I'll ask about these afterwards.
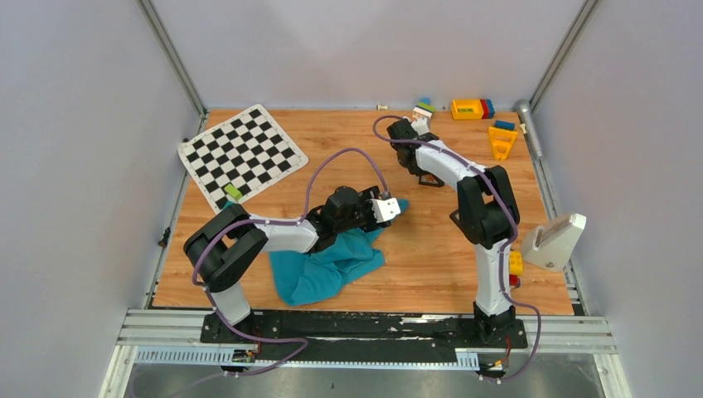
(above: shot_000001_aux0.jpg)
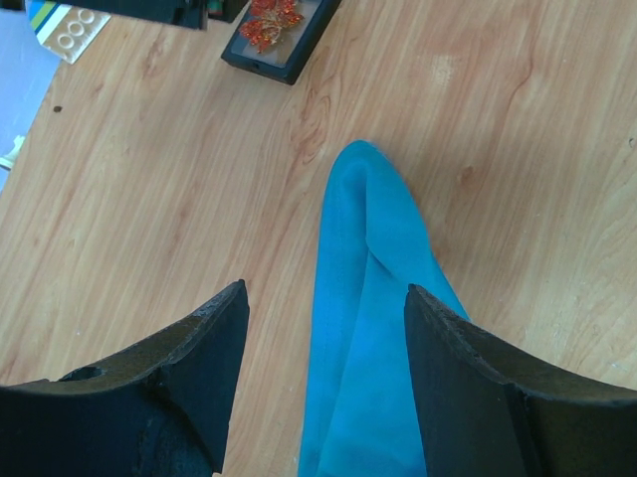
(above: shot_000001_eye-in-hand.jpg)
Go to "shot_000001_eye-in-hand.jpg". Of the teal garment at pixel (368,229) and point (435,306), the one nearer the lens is point (435,306).
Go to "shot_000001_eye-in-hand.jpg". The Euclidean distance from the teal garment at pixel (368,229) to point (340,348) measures 63 mm.
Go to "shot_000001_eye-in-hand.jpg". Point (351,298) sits 222 mm from the camera.
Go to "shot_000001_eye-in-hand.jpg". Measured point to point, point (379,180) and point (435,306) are 99 mm apart.
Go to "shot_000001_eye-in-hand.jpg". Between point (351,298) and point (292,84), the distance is 153 mm.
